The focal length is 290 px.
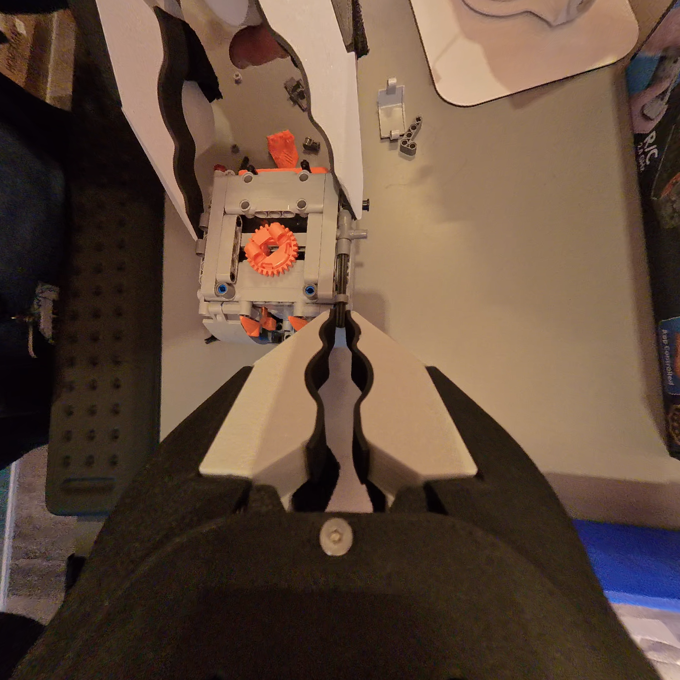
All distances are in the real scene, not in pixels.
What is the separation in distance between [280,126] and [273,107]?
0.076 feet

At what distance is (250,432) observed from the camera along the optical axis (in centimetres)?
7.2

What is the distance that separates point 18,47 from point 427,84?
2.465 m

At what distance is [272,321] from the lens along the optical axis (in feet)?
0.588

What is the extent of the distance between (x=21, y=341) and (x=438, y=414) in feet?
1.112

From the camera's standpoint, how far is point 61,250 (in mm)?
268

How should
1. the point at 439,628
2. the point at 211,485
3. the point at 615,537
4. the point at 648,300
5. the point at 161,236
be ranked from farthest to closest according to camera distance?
1. the point at 161,236
2. the point at 648,300
3. the point at 615,537
4. the point at 211,485
5. the point at 439,628

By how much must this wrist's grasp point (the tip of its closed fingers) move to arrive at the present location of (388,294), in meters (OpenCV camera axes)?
(0.041, -0.024, 0.095)

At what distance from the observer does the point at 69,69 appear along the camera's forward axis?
1545 mm

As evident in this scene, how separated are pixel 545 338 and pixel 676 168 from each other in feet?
0.454

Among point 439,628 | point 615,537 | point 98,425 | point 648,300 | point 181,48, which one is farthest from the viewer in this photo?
point 98,425

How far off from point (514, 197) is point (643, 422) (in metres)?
0.199

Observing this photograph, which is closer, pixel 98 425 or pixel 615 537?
pixel 615 537

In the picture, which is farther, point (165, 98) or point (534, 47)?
point (534, 47)

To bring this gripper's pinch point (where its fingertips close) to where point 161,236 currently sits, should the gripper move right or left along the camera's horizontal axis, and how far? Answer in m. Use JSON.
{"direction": "left", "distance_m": 0.178}

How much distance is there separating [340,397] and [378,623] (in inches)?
7.97

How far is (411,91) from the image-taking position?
267 mm

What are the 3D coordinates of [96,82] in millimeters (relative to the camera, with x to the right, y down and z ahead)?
(-251, -265, 294)

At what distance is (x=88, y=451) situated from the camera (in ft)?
0.812

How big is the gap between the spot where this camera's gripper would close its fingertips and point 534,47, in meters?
0.312

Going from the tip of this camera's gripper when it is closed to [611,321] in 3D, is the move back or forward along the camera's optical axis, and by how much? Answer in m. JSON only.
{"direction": "forward", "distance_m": 0.068}

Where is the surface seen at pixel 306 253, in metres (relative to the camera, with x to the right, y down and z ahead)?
(-0.018, -0.046, 0.151)

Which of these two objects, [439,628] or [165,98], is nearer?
[439,628]

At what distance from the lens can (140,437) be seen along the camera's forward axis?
24.7 centimetres

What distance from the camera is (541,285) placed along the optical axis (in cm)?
23.0

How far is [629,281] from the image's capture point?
0.727 ft

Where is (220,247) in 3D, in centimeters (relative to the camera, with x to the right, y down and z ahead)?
(-6.6, -5.1, 15.7)
